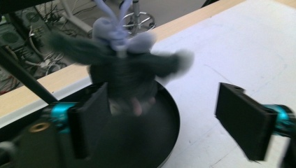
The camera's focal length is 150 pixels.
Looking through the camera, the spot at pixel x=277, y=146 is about 0.20 metres away.
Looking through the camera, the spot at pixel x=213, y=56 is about 0.31 metres away.
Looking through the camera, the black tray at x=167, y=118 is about 0.23 metres away.
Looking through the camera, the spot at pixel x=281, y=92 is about 0.25 metres away.
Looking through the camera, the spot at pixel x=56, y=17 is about 1.60 metres away.
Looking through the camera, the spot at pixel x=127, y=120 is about 0.24 metres away.
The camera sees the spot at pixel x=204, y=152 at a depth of 0.20 metres.
